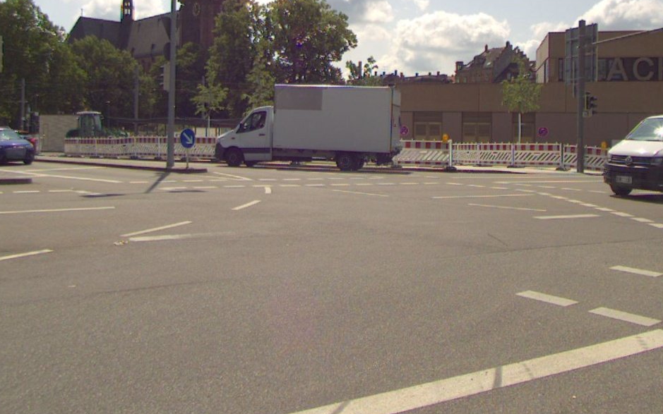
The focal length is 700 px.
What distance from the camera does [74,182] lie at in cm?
1488

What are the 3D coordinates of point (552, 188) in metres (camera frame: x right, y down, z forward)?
(5.19, -0.44, 16.65)

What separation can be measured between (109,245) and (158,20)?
49.2 ft

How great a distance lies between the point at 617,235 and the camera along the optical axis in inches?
385

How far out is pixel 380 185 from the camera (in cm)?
1603

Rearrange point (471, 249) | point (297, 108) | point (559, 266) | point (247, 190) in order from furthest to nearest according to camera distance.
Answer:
1. point (297, 108)
2. point (247, 190)
3. point (471, 249)
4. point (559, 266)

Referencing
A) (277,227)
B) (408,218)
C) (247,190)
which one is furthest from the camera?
(247,190)

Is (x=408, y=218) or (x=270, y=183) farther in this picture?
(x=270, y=183)

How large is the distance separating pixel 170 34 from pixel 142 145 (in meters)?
14.5

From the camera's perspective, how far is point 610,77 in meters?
41.2

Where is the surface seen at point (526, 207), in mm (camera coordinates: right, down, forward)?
(3499, -11, 12753)

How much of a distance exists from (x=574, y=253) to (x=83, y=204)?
7.35 meters

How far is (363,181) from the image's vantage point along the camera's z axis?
1723cm

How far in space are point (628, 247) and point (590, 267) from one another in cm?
159

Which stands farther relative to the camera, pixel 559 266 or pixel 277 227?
pixel 277 227

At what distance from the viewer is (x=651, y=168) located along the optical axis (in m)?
16.5

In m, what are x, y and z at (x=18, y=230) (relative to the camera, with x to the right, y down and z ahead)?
(-3.94, 0.28, 8.65)

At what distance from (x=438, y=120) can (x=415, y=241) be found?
35.8 meters

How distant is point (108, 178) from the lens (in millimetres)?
16110

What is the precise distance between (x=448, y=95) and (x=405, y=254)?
36447 millimetres

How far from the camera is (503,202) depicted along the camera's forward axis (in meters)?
13.5

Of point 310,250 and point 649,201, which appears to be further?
point 649,201

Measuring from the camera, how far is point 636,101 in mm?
41059
